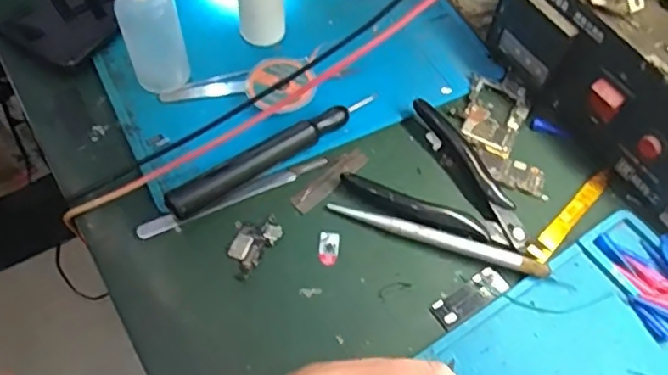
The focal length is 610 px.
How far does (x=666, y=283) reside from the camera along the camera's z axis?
0.330 metres

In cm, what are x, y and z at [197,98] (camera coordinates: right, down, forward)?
(-8.9, -5.8, 39.6)

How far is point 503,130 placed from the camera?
39.1 cm

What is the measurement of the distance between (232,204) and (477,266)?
0.478 feet

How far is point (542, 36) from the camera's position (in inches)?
14.38

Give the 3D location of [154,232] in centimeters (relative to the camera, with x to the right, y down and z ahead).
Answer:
(-10.3, 2.6, 34.8)

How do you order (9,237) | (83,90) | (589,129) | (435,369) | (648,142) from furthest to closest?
(9,237) > (83,90) > (589,129) > (648,142) > (435,369)

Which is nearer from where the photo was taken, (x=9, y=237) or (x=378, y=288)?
(x=378, y=288)

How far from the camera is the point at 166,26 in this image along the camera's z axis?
36.6cm

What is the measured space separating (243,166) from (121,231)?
78 mm

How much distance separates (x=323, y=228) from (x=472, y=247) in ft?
0.281

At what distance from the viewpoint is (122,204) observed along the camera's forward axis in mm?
352

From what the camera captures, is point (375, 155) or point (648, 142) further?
point (375, 155)

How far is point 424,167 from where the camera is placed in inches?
14.92

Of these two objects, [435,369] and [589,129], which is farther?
[589,129]

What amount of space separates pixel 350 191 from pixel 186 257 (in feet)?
0.338

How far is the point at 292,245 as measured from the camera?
1.138ft

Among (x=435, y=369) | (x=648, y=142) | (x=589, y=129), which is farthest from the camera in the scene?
(x=589, y=129)

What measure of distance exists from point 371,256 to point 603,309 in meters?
0.130

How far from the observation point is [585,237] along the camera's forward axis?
34.8 cm

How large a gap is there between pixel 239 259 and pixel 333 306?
59 mm

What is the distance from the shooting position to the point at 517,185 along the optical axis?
370 mm

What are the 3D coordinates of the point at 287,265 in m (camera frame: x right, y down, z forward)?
(-0.026, 0.044, 0.340)
